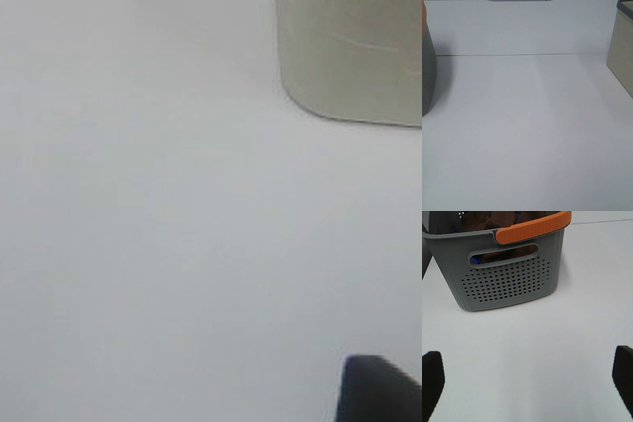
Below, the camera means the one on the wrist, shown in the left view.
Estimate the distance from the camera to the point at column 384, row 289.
Approximately 33.4 cm.
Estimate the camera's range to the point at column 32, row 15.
Approximately 38.8 cm.
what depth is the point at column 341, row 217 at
Approximately 35.1 cm.
